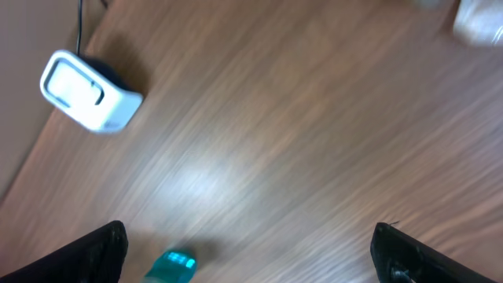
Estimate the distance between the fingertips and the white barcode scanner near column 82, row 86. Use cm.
Close to 41.0 cm.
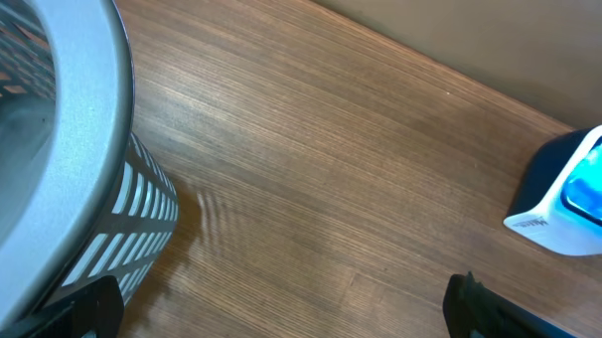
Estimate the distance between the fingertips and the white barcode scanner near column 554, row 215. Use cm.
Close to 35.3 cm.
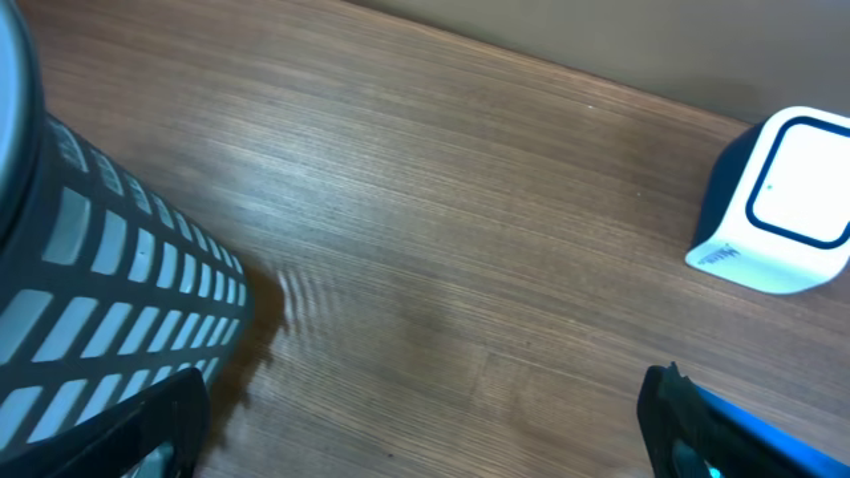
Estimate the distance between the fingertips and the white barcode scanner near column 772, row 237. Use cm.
Close to 33.6 cm.
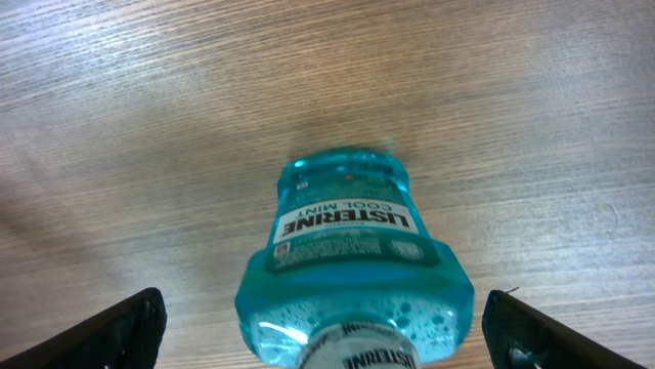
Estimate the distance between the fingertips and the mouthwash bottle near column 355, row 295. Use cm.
Close to 1.9 cm.
